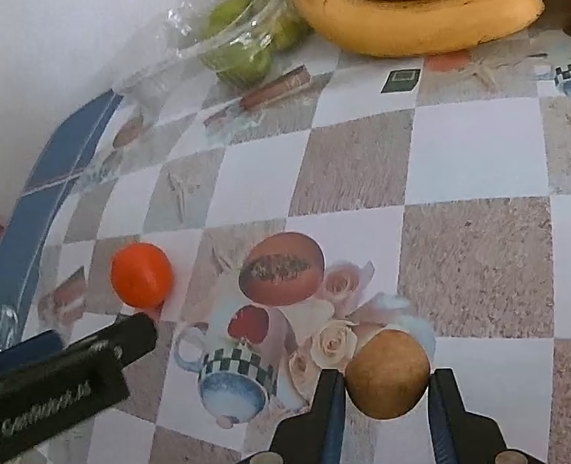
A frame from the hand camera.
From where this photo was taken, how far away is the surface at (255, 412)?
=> The camera is 0.190 m from the surface at (255, 412).
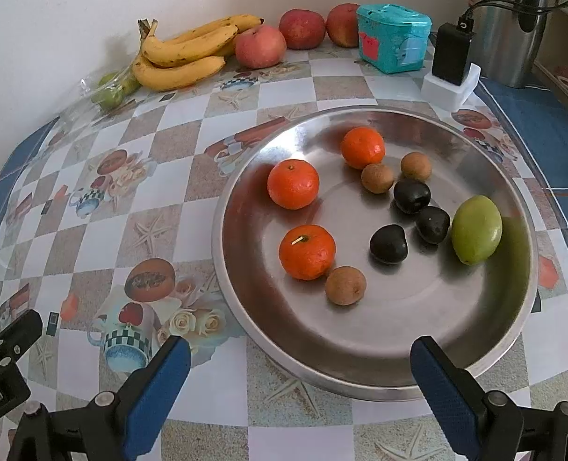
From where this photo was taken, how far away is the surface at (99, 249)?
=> The camera is 0.251 m from the surface at (99, 249).
